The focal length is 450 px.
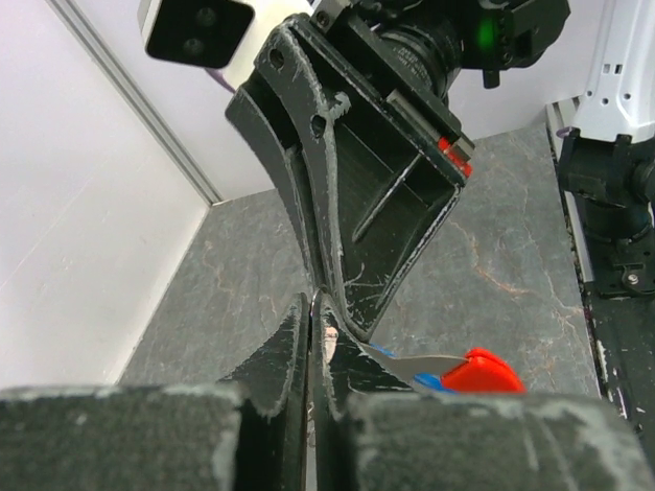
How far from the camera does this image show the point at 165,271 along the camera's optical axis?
2.991 ft

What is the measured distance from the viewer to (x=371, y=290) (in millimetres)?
161

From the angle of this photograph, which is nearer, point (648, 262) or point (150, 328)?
point (648, 262)

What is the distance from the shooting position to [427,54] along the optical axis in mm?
225

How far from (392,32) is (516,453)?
229 mm

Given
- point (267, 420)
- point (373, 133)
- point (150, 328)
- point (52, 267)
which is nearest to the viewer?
point (267, 420)

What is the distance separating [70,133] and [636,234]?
0.862m

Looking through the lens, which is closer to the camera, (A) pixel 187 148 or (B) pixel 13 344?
(B) pixel 13 344

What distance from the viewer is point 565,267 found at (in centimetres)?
54.6

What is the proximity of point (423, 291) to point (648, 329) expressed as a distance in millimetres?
248

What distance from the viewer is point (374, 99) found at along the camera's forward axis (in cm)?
18.1

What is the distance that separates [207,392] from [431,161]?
6.54 inches

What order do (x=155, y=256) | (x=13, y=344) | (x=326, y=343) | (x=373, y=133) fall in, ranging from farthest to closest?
(x=155, y=256) > (x=13, y=344) > (x=373, y=133) > (x=326, y=343)

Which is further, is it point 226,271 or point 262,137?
point 226,271

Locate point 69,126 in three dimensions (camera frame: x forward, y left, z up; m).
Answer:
(0.777, 0.453, 0.208)

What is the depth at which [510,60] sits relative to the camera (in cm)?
26.0

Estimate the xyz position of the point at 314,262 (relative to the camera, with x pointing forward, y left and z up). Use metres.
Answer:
(0.171, 0.005, -0.006)

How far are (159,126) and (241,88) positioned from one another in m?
0.834

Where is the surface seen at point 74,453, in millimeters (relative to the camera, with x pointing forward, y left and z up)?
(30, 17, -14)

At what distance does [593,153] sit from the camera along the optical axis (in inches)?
17.97

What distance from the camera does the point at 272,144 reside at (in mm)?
193

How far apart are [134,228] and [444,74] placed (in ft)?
2.529

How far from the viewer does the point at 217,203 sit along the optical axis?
1.033m
